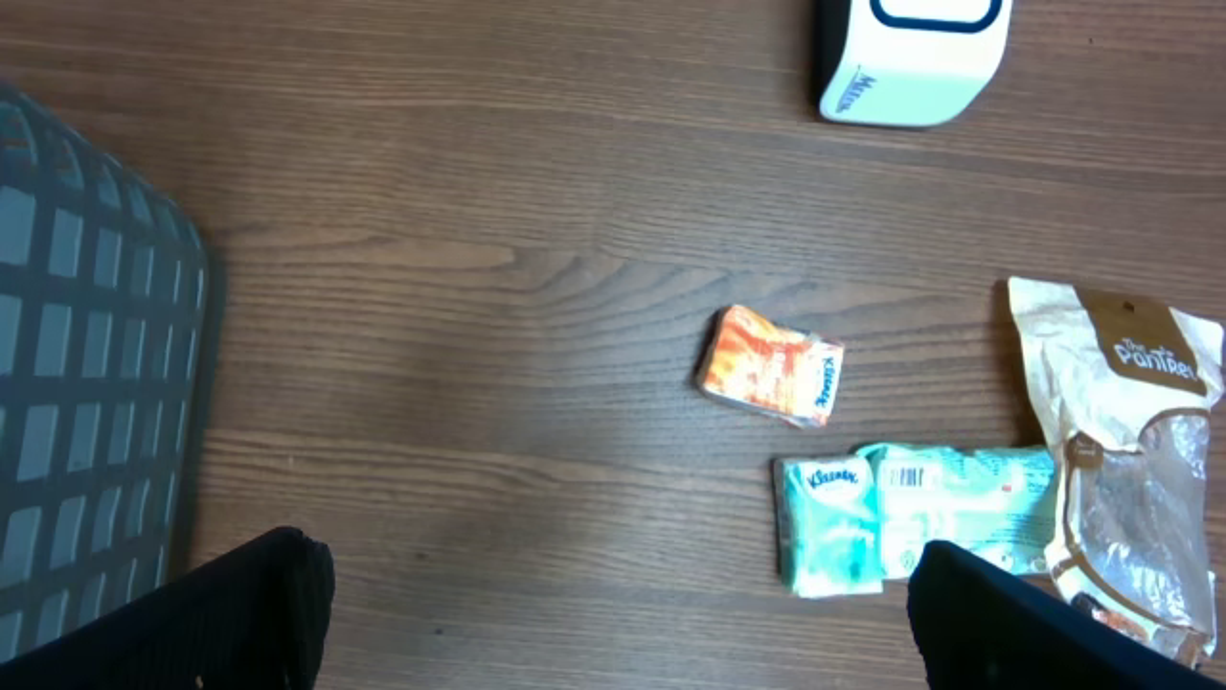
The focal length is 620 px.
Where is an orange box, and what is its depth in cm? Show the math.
Pixel: (772, 365)
Edge pixels: (711, 345), (835, 392)
Size in the image = sqrt((835 - 711)^2 + (392 - 345)^2) = 133 px
Real size ≈ 7.5 cm
Distance from the camera = focal length * real size / size in the image = 620 * 7.5 / 133 = 35.0 cm
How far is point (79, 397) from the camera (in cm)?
23.4
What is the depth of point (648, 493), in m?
0.370
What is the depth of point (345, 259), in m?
0.370
